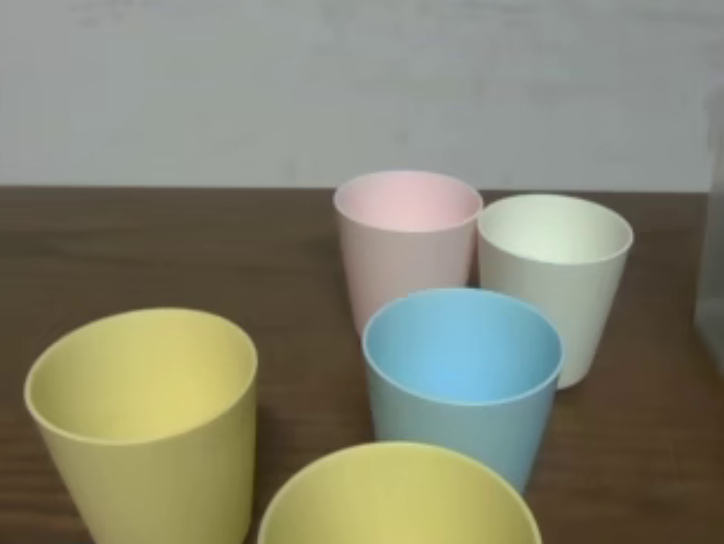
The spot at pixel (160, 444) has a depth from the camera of 24 cm.
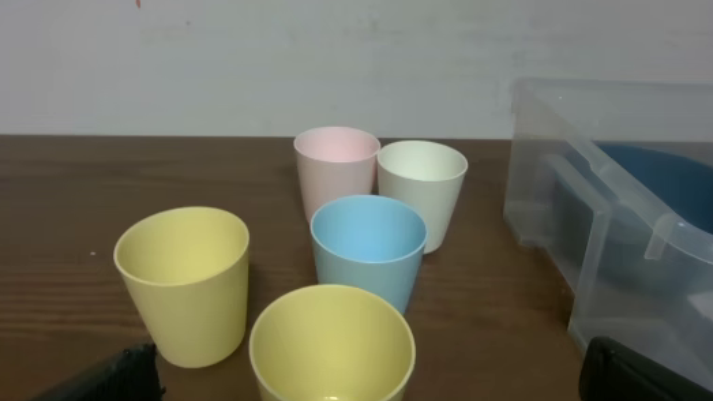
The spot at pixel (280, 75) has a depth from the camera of 56 cm.
